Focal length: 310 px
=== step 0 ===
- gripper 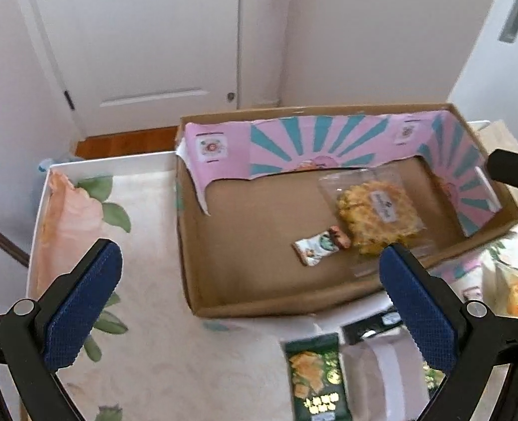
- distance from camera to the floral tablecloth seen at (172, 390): 24.1 centimetres.
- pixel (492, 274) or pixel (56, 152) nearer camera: Pixel (492, 274).
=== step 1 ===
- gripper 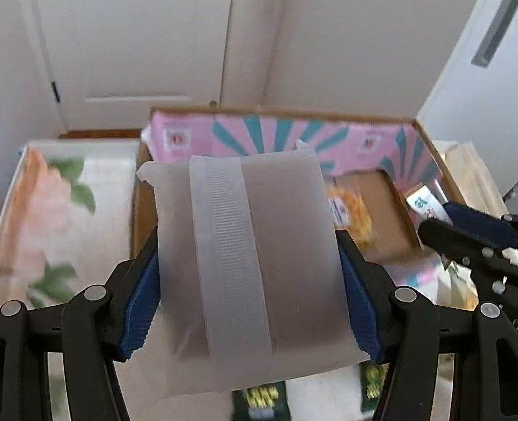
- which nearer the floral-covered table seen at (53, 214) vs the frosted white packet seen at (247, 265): The frosted white packet.
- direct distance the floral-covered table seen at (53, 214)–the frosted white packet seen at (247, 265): 30.9 centimetres.
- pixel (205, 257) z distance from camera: 9.8 centimetres.
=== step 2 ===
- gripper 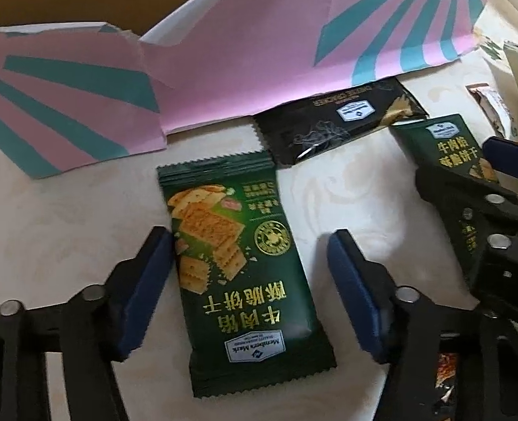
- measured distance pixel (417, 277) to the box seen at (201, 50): 13.0 centimetres.
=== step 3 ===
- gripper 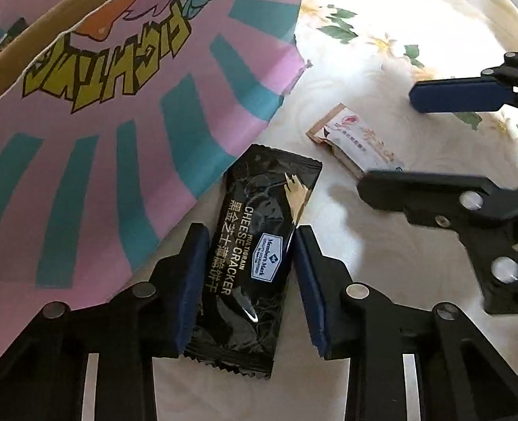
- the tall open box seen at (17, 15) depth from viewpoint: 11.4 centimetres.
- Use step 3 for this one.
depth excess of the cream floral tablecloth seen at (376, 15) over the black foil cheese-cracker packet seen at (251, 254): 5.2 centimetres.
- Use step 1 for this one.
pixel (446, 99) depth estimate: 39.0 centimetres.
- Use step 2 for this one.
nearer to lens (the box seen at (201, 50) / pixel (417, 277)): The box seen at (201, 50).
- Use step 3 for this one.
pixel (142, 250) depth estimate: 10.5 centimetres.
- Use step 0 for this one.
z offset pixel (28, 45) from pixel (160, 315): 48.4 centimetres.
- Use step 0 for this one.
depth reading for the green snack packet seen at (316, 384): 24.4 centimetres.
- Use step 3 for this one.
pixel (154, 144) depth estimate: 7.2 centimetres.
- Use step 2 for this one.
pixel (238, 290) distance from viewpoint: 11.0 centimetres.
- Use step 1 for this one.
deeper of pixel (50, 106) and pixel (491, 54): Pixel (50, 106).
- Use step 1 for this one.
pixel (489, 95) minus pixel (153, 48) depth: -60.3 centimetres.
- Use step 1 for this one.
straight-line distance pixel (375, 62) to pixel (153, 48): 87.9 centimetres.
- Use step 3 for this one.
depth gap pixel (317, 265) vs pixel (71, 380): 4.3 centimetres.
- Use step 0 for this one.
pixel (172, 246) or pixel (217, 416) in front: Pixel (217, 416).
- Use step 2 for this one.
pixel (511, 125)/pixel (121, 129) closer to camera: Pixel (121, 129).
